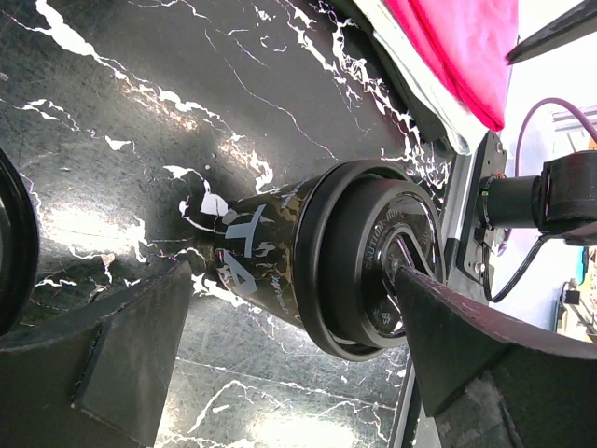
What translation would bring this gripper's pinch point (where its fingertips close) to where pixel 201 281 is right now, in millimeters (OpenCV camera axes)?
(-56, 12, 64)

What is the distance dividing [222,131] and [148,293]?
0.14 meters

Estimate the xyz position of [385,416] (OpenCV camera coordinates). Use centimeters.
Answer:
(8.0, 17.6, 33.6)

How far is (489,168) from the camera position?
469 mm

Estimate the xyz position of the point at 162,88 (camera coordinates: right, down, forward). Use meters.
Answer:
(-0.075, -0.076, 0.198)

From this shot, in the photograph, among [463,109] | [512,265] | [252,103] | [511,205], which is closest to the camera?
[252,103]

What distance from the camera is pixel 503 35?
0.38 m

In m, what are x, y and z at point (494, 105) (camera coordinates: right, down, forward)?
(0.191, -0.119, 0.353)

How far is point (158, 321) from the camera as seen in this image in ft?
0.36

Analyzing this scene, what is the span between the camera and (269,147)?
0.809 ft

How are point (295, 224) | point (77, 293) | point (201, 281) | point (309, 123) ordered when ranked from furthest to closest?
point (309, 123) > point (201, 281) > point (77, 293) > point (295, 224)

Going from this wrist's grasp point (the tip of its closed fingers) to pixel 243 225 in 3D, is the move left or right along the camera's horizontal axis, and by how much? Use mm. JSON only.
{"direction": "left", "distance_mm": 25}

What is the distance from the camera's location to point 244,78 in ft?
0.77

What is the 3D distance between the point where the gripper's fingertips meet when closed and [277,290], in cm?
1.0

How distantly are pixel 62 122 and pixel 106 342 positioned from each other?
132 millimetres

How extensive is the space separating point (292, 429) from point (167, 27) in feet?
0.90

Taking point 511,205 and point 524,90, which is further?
point 524,90

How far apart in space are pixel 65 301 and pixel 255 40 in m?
0.19

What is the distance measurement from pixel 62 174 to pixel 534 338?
0.624 ft

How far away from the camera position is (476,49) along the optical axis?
34.5 centimetres

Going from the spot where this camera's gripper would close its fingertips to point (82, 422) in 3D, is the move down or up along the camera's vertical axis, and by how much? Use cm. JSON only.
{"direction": "down", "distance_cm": 2.0}

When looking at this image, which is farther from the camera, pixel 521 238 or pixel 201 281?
pixel 521 238

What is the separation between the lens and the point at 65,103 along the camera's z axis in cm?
16.8

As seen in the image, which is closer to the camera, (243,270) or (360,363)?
(243,270)

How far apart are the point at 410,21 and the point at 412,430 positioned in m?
0.38

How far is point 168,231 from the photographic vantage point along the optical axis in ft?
0.66

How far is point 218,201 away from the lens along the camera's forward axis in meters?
0.22
